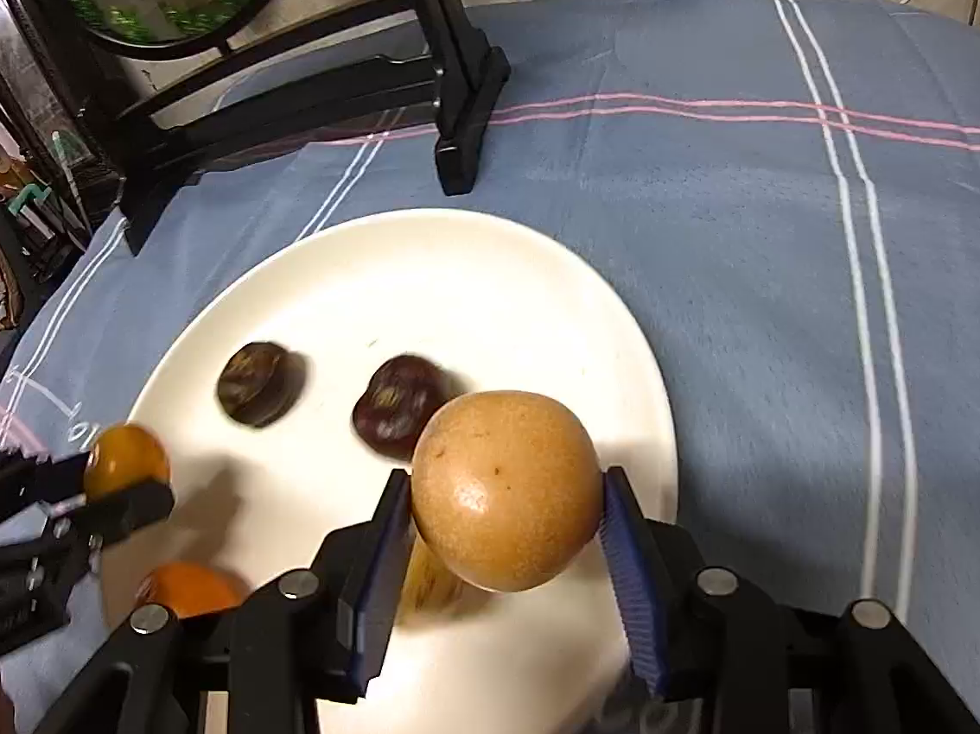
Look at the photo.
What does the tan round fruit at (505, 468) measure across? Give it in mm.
~39 millimetres
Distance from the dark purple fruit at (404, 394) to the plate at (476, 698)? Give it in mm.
~110 millimetres
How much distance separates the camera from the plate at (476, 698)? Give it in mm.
~141 millimetres
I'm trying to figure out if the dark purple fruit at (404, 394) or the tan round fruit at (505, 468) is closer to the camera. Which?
the tan round fruit
